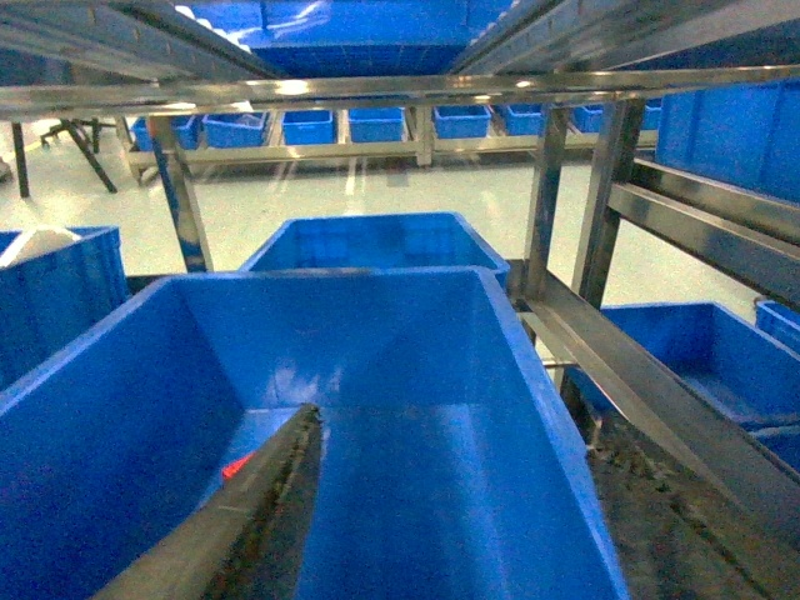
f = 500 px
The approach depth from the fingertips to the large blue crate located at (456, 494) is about 24.2 cm.
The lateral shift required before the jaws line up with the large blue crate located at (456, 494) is 3.0 cm to the right.
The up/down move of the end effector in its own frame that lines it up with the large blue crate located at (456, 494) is 31.3 cm down.
